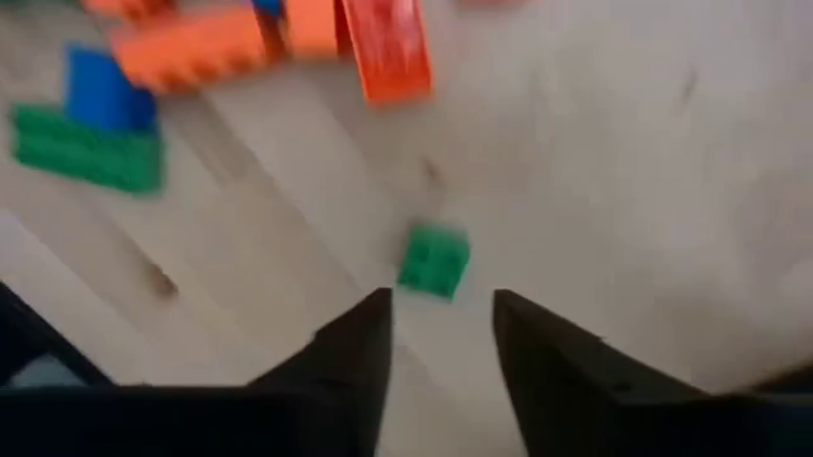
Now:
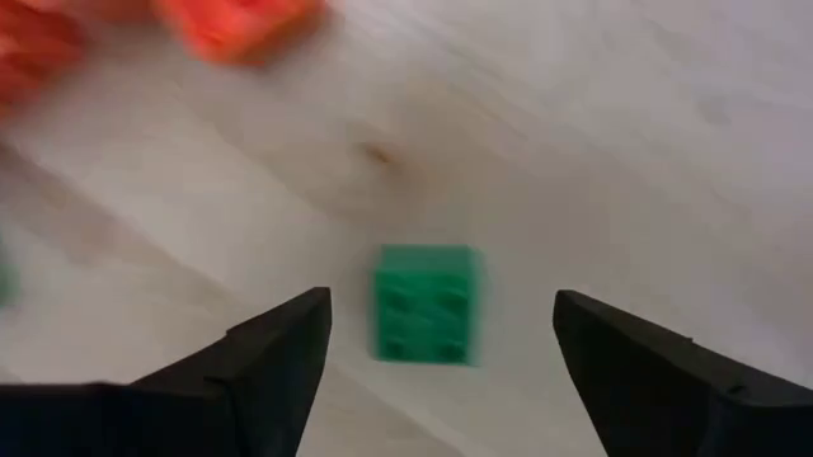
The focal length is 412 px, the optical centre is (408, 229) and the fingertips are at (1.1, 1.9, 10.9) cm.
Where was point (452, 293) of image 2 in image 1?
[455, 253]
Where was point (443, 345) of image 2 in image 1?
[440, 285]
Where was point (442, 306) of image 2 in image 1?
[445, 261]
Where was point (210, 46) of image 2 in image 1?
[368, 99]
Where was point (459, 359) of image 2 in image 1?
[447, 294]
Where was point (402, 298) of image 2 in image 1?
[423, 254]
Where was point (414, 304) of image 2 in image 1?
[429, 258]
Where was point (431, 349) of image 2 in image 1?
[432, 286]
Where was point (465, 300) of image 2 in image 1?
[458, 260]
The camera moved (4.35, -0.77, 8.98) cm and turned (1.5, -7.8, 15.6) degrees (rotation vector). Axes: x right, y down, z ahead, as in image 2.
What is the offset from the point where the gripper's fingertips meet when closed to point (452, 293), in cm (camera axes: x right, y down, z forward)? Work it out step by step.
Match in image 1: (455, 253)
Lens distortion: small
With the camera's turn undone = (455, 253) rotated by (-1.5, 7.8, -15.6) degrees = (519, 243)
Shift in x = 519 - 452 = 67 px
Pixels from centre = 519 - 408 = 111 px
Depth = (focal length * move right - pixels from centre * move ahead) / shift = (412 * 4.35 - 111 * 8.98) / 67 = (1792.2 - 996.78) / 67 = 795.42 / 67 = 11.9 cm
Right of the camera = (x - centre x) * depth / focal length = (452 - 408) * 11.9 / 412 = 1.3 cm
Down from the camera = (y - centre y) * depth / focal length = (293 - 229) * 11.9 / 412 = 1.8 cm
From the fingertips = (right, down, depth) - fingertips = (1.3, 1.8, 11.9) - (1.1, 1.9, 10.9) = (0.2, -0.1, 1.0) cm
Between the fingers? maybe
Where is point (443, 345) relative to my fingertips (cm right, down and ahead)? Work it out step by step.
Match in image 1: (440, 285)
Lens distortion: small
With the camera's turn undone = (440, 285) rotated by (-1.5, 7.8, -15.6) degrees = (513, 279)
Shift in x = 513 - 443 = 70 px
Pixels from centre = 513 - 408 = 105 px
Depth = (focal length * move right - pixels from centre * move ahead) / shift = (412 * 4.35 - 105 * 8.98) / 70 = (1792.2 - 942.9) / 70 = 849.3 / 70 = 12.1 cm
Right of the camera = (x - centre x) * depth / focal length = (443 - 408) * 12.1 / 412 = 1.0 cm
Down from the camera = (y - centre y) * depth / focal length = (345 - 229) * 12.1 / 412 = 3.4 cm
From the fingertips = (right, down, depth) - fingertips = (1.0, 3.4, 12.1) - (1.1, 1.9, 10.9) = (-0.1, 1.5, 1.2) cm
Between the fingers? no
